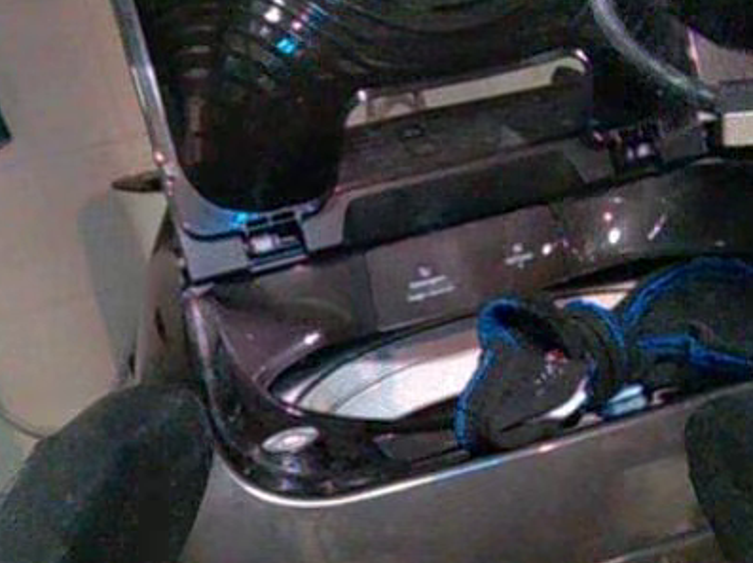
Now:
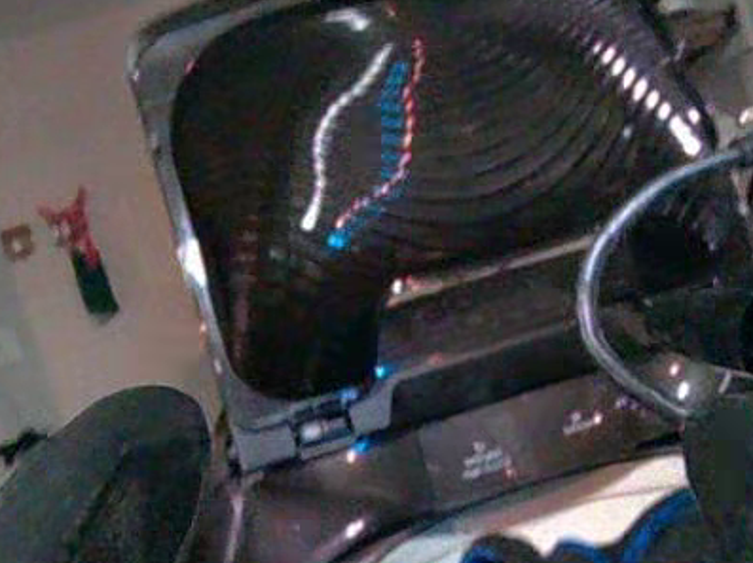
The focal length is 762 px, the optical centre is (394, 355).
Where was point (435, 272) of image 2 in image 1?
[396, 87]
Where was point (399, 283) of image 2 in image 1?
[362, 93]
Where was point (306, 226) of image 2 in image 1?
[269, 19]
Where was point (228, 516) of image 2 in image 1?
[190, 313]
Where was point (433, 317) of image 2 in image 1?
[383, 144]
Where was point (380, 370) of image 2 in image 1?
[335, 186]
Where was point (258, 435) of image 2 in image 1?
[209, 243]
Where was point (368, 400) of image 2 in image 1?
[322, 215]
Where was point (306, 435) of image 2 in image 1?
[257, 247]
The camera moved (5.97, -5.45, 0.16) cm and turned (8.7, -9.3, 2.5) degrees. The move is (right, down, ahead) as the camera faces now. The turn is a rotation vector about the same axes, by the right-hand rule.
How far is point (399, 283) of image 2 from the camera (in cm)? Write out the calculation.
Same point in image 1: (362, 93)
Lens distortion: small
With the camera's turn undone = (362, 93) rotated by (-8.7, 9.3, -2.5) degrees = (477, 215)
Shift in x = 477 - 399 = 78 px
Pixels from centre = 477 - 394 = 83 px
Depth = (focal length × move right - pixels from centre × move ahead) / shift = (762 × 5.97 - 83 × 0.16) / 78 = (4549.14 - 13.28) / 78 = 4535.86 / 78 = 58.2 cm
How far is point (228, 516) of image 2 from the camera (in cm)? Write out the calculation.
Same point in image 1: (190, 313)
Lens distortion: small
With the camera's turn undone = (190, 313) rotated by (-8.7, 9.3, -2.5) degrees = (319, 435)
Shift in x = 319 - 228 = 91 px
Pixels from centre = 319 - 394 = -75 px
Depth = (focal length × move right - pixels from centre × move ahead) / shift = (762 × 5.97 - (-75) × 0.16) / 91 = (4549.14 - (-12)) / 91 = 4561.14 / 91 = 50.1 cm
